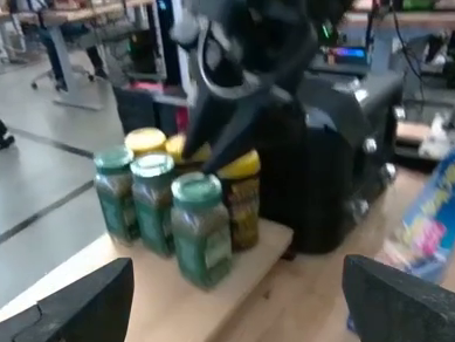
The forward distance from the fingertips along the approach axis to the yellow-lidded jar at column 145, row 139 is 33.8 cm.
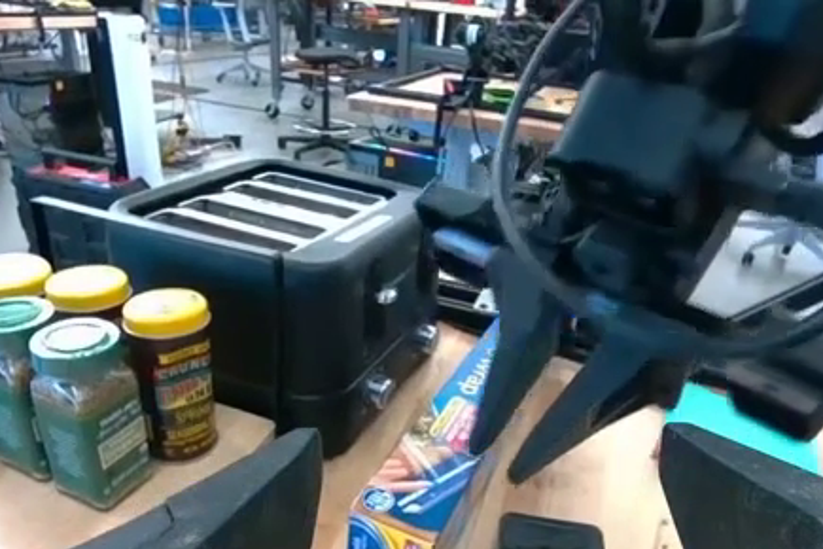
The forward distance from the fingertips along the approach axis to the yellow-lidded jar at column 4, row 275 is 28.6 cm.
